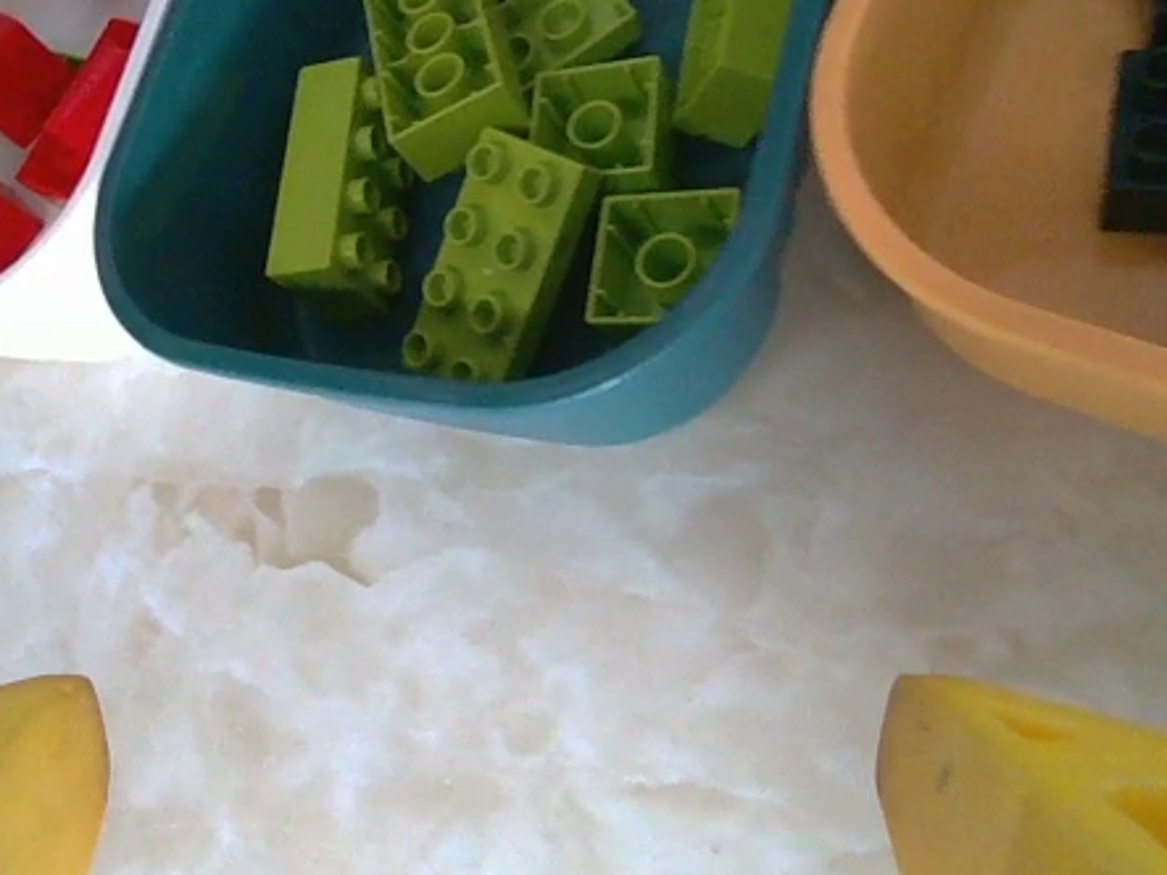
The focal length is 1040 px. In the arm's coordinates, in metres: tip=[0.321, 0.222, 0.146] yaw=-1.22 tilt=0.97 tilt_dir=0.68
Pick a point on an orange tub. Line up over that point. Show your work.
Orange tub: at (965, 225)
Where the gripper would land: (779, 785)
Error right in the image ≈ 0.054 m
Error up in the image ≈ 0.110 m
Image right, in the arm's axes = (cos(yaw), sin(yaw)) = (cos(-1.22), sin(-1.22)) = (0.344, -0.939)
Image up, in the arm's axes = (-sin(yaw), cos(yaw)) = (0.939, 0.344)
Move = error right × image right + error up × image up = 0.054 × (0.344, -0.939) + 0.110 × (0.939, 0.344) = (0.122, -0.013) m
Target = tip + move = (0.321, 0.222) + (0.122, -0.013) = (0.443, 0.209) m
Distance to move = √(0.122² + (-0.013)²) = 0.123 m
Lined up before moving (within 0.02 m)? 0.123 ≥ 0.02, so no
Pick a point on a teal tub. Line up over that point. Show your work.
Teal tub: at (699, 388)
Where the gripper would land: (779, 785)
Error right in the image ≈ -0.003 m
Error up in the image ≈ 0.074 m
Image right, in the arm's axes = (cos(yaw), sin(yaw)) = (cos(-1.22), sin(-1.22)) = (0.344, -0.939)
Image up, in the arm's axes = (-sin(yaw), cos(yaw)) = (0.939, 0.344)
Move = error right × image right + error up × image up = -0.003 × (0.344, -0.939) + 0.074 × (0.939, 0.344) = (0.068, 0.028) m
Target = tip + move = (0.321, 0.222) + (0.068, 0.028) = (0.389, 0.250) m
Distance to move = √(0.068² + 0.028²) = 0.074 m
Lined up before moving (within 0.02 m)? 0.074 ≥ 0.02, so no
